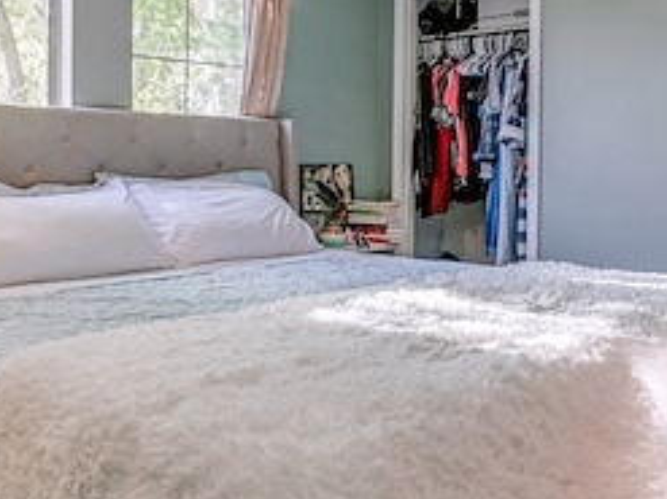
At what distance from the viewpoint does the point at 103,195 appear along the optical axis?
2747mm

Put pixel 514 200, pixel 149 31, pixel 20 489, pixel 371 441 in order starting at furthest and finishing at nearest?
pixel 514 200 > pixel 149 31 > pixel 20 489 > pixel 371 441

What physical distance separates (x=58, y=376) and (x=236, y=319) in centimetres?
51

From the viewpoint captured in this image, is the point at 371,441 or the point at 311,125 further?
the point at 311,125

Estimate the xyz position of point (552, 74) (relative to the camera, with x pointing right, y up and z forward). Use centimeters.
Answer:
(112, 92, 391)

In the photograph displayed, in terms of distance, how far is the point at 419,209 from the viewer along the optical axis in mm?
4697

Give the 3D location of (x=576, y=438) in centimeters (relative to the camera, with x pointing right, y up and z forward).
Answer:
(42, -32, 142)

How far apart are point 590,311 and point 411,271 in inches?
32.4

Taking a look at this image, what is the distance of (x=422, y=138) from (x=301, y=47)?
3.17ft

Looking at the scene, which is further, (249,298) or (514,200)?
(514,200)

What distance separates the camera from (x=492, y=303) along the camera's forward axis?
2.02 meters

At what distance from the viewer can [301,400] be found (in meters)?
1.26

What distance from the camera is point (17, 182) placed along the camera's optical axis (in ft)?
9.31

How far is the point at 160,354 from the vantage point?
4.88ft

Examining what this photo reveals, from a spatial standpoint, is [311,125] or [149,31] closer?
[149,31]

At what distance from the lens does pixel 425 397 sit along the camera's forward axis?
50.6 inches

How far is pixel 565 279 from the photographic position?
2.33m

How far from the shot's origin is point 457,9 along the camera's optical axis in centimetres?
449

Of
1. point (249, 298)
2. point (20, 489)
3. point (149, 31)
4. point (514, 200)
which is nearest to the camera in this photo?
point (20, 489)

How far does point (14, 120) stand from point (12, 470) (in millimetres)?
1816

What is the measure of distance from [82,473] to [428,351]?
68cm

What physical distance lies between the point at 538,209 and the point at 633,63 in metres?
0.87

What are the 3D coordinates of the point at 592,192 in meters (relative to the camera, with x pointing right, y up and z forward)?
(1.27, 0.30, 3.86)
